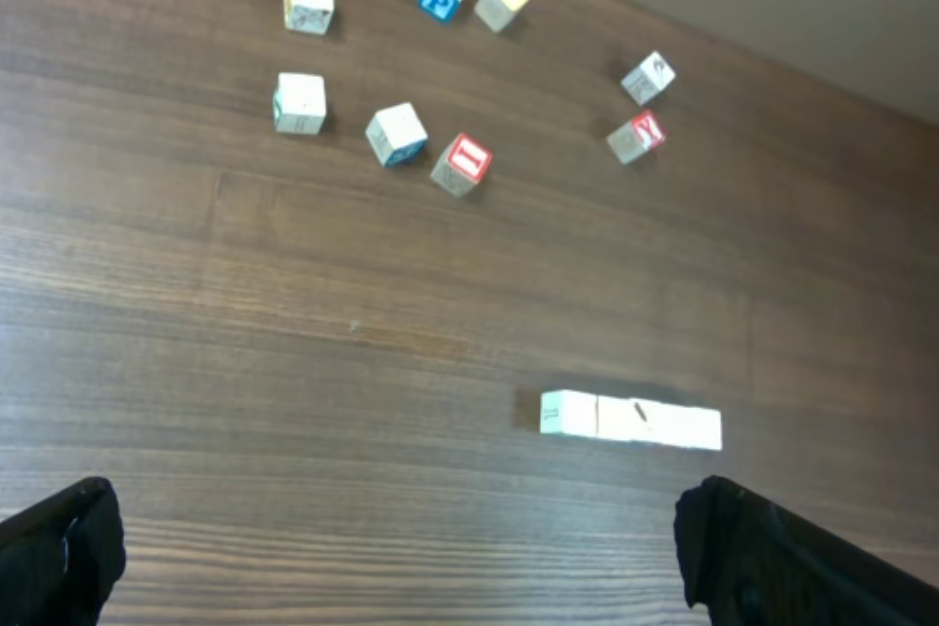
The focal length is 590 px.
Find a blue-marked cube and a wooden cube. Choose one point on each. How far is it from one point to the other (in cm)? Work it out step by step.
Blue-marked cube: at (395, 133), depth ≈ 42.1 cm
Wooden cube: at (310, 6), depth ≈ 42.3 cm
Gap across the image ≈ 11.2 cm
Depth gap = 42.3 − 42.1 = 0.2 cm
Distance = √(gap across the image² + depth gap²) = √(11.2² + 0.2²) = 11.2 cm
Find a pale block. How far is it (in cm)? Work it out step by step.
Pixel: (297, 99)
Opposite edges: (300, 75), (300, 133)
Apparent size = 133 − 75 = 58 px
Real size ≈ 3.9 cm
Depth = focal length × real size / apparent size = 590 × 3.9 / 58 = 39.7 cm
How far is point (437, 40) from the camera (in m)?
0.495
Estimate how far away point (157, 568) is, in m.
0.331
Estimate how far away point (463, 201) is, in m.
0.464
